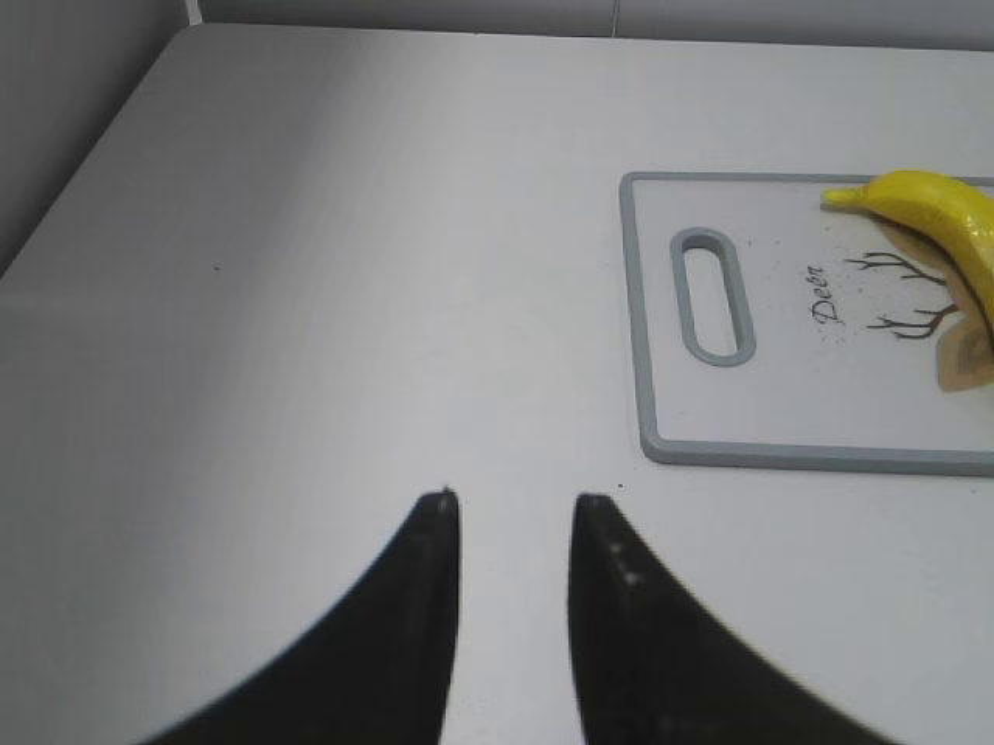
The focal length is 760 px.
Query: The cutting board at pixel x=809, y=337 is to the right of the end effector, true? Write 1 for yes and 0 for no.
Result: 1
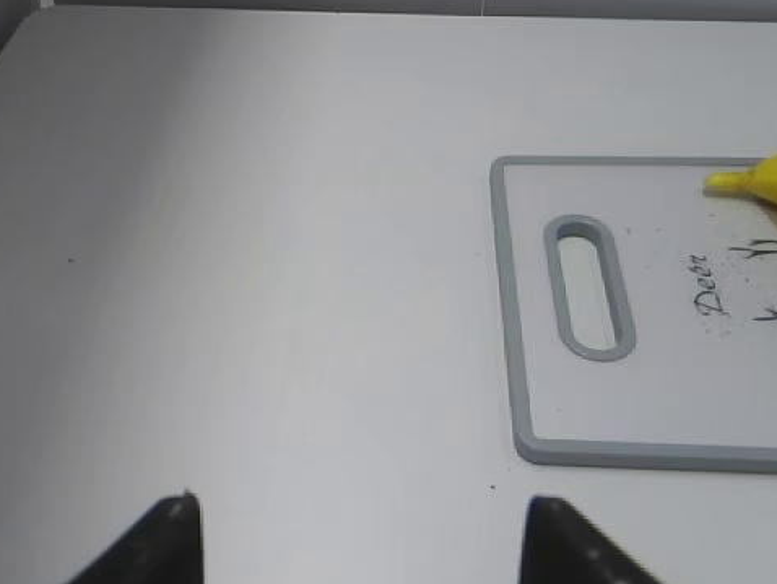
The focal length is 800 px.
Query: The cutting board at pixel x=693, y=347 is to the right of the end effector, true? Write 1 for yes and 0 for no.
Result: 1
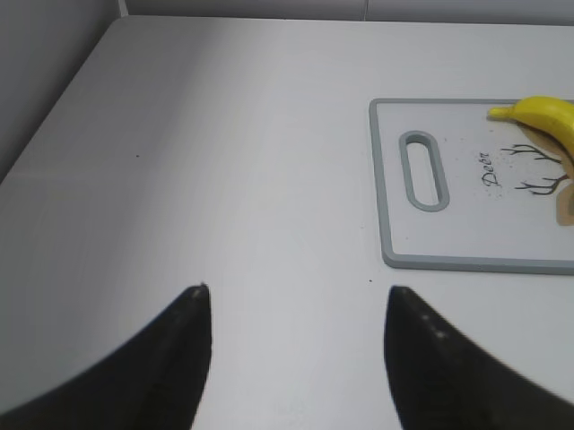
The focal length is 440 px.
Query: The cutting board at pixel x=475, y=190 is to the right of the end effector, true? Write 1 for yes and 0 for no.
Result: 1
